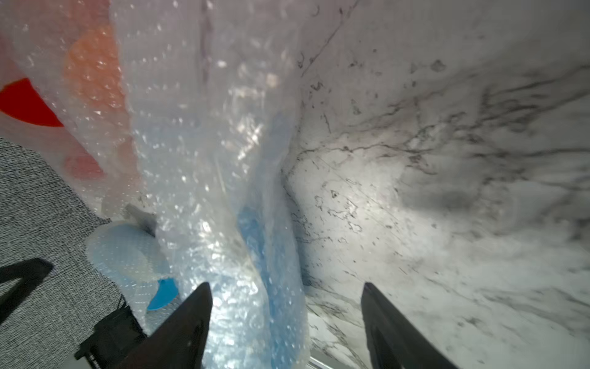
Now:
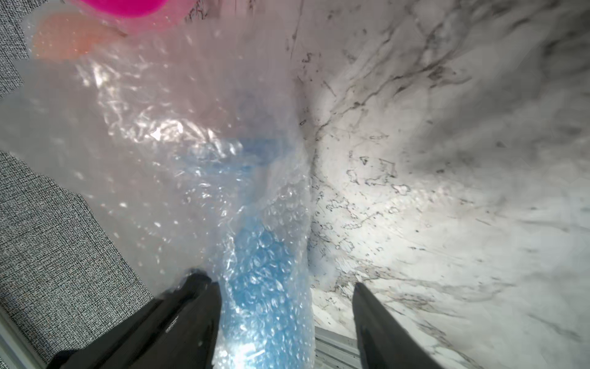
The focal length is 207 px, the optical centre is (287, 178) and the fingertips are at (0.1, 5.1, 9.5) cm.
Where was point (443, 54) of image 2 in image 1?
[425, 148]
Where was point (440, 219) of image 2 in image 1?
[374, 258]
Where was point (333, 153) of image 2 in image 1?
[308, 177]
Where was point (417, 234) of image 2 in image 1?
[353, 263]
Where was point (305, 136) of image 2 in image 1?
[289, 150]
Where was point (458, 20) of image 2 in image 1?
[445, 130]
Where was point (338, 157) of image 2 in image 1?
[312, 182]
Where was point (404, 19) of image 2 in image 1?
[410, 106]
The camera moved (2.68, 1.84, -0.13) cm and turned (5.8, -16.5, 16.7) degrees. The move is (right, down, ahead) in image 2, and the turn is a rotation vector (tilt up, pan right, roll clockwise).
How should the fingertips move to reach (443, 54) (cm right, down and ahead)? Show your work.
In image 1: (425, 148)
Lens distortion: small
Corrected for the turn = (425, 148) rotated by (-5.8, 16.5, -16.7) degrees = (512, 105)
Parallax in x = 512 - 443 = 69 px
Pixels from centre = 512 - 287 = 225 px
Depth = (focal length × move right - pixels from centre × move ahead) / parallax = (207 × 2.68 - 225 × (-0.13)) / 69 = (554.76 - (-29.25)) / 69 = 584.01 / 69 = 8.5 cm
Right of the camera ≈ 6.4 cm
Down from the camera ≈ -4.7 cm
Offset = (right, down, depth) - fingertips = (6.4, -4.7, 8.5) - (0.1, 5.1, 9.5) = (6.3, -9.8, -1.0) cm
Is that point where the fingertips would close? no
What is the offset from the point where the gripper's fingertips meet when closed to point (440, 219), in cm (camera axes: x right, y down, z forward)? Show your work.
In image 1: (374, 258)
Lens distortion: small
Corrected for the turn = (374, 258) rotated by (-5.8, 16.5, -16.7) degrees = (493, 257)
Parallax in x = 493 - 440 = 53 px
Pixels from centre = 493 - 287 = 206 px
Depth = (focal length × move right - pixels from centre × move ahead) / parallax = (207 × 2.68 - 206 × (-0.13)) / 53 = (554.76 - (-26.78)) / 53 = 581.54 / 53 = 11.0 cm
Right of the camera ≈ 8.2 cm
Down from the camera ≈ 2.0 cm
Offset = (right, down, depth) - fingertips = (8.2, 2.0, 11.0) - (0.1, 5.1, 9.5) = (8.1, -3.1, 1.5) cm
Is that point where the fingertips would close? no
